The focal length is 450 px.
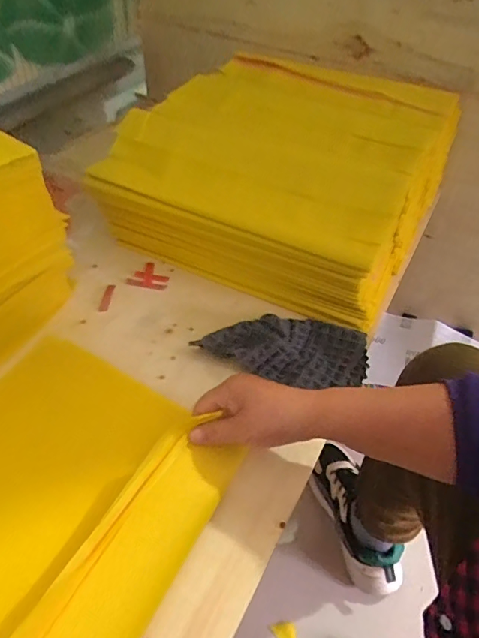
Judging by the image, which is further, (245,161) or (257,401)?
(245,161)

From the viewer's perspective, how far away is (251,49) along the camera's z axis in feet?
2.676

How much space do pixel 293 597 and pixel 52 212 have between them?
67.4 centimetres

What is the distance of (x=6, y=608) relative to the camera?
34.7 centimetres

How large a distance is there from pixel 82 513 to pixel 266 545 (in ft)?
0.529

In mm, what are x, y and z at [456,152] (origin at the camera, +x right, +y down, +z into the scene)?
(382, -292, 798)

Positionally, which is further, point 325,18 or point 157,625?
point 325,18

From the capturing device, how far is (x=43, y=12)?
0.737m

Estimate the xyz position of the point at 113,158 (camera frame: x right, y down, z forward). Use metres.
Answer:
(-0.159, -0.203, 0.574)

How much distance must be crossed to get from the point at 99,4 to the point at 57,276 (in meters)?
0.576

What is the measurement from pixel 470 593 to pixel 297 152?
18.44 inches

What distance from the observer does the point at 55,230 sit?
508 mm

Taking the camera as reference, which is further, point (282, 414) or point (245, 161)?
point (245, 161)

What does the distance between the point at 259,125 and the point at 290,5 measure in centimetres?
41.2

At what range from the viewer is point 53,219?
49.9 cm

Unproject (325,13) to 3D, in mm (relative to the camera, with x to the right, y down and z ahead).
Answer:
(142, -504, 748)

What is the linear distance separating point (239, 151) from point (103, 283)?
9.54 inches

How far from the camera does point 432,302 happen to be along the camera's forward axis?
932 mm

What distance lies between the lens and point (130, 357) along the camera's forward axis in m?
0.516

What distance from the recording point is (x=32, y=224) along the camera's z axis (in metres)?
0.477

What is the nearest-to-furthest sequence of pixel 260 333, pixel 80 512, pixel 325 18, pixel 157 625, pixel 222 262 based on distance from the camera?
pixel 157 625
pixel 80 512
pixel 260 333
pixel 222 262
pixel 325 18

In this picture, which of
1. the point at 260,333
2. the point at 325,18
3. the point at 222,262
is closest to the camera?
the point at 260,333

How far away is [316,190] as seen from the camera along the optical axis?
499 millimetres
